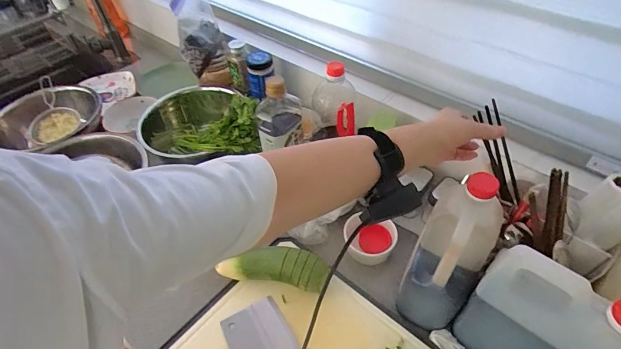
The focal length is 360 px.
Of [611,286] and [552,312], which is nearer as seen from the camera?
[552,312]

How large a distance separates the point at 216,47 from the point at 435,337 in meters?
0.787

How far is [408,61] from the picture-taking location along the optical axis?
0.803 m

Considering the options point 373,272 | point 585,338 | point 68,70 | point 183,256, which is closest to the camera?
point 183,256

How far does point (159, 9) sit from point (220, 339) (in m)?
0.998

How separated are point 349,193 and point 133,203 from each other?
0.226 m

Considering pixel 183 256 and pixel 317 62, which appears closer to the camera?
pixel 183 256

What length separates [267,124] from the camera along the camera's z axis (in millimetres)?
659

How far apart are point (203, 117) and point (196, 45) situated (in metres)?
0.226

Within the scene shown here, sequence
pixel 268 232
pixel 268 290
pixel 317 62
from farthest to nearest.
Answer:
pixel 317 62 > pixel 268 290 > pixel 268 232

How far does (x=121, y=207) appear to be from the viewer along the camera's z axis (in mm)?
212

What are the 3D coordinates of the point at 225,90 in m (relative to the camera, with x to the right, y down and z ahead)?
(-0.213, -0.211, 0.894)

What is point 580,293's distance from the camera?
39.9 centimetres

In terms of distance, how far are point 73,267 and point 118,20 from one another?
1.315 metres

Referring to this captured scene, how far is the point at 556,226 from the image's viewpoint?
505mm

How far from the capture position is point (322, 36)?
819 millimetres

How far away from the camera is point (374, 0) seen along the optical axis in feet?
2.478

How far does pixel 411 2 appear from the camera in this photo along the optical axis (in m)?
0.752

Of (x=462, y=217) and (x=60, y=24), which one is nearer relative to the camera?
(x=462, y=217)

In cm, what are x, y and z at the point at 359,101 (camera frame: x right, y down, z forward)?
(9.9, -14.6, 71.3)

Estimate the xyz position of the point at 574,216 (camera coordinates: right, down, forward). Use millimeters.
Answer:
(377, 59, 507)

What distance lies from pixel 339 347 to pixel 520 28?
0.641 m

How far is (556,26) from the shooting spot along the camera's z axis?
2.024 ft
